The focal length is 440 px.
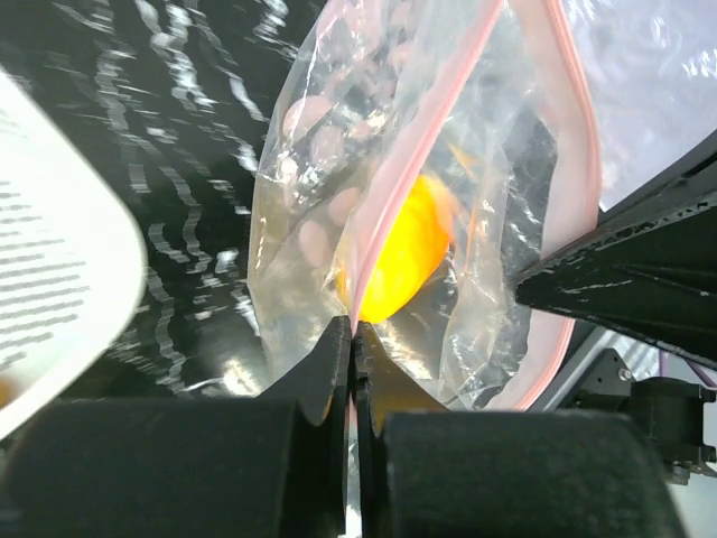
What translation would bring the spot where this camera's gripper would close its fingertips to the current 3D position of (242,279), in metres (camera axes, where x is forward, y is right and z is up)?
(0.246, -0.104, 0.013)

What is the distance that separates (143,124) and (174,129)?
0.084 feet

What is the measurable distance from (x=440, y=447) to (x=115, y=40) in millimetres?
490

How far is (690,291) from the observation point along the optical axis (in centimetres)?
12.5

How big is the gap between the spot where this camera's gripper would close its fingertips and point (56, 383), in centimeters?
20.9

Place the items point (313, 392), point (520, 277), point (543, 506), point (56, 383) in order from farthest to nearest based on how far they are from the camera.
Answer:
point (56, 383) → point (520, 277) → point (313, 392) → point (543, 506)

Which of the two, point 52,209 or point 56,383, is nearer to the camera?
point 56,383

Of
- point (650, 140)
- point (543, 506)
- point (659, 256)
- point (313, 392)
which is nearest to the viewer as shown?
point (543, 506)

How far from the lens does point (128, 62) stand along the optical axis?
1.310 ft

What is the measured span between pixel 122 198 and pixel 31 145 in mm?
80

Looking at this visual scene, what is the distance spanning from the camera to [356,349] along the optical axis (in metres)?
0.112

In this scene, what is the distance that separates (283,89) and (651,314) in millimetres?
412

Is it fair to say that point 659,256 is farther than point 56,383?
No

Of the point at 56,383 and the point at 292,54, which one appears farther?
the point at 292,54

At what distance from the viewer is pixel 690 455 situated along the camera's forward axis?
357 mm

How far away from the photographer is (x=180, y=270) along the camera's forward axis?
37.6 cm

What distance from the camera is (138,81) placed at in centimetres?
39.9

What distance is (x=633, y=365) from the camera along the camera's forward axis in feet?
1.814

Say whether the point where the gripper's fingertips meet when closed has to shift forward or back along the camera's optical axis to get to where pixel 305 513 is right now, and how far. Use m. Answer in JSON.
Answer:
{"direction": "back", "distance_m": 0.100}

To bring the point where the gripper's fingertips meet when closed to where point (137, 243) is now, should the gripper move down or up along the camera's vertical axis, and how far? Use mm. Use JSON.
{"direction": "up", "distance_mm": 39}

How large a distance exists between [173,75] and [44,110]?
113 millimetres

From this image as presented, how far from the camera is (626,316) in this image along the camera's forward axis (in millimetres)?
142

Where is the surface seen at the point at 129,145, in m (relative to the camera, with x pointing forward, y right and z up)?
(0.383, -0.204, 0.113)

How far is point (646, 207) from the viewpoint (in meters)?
0.126

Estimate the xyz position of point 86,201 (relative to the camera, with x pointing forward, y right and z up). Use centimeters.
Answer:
(28.6, -18.0, 4.8)

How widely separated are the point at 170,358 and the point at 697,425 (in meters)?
0.445

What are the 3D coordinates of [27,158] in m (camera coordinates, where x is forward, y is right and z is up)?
(0.330, -0.255, 0.088)
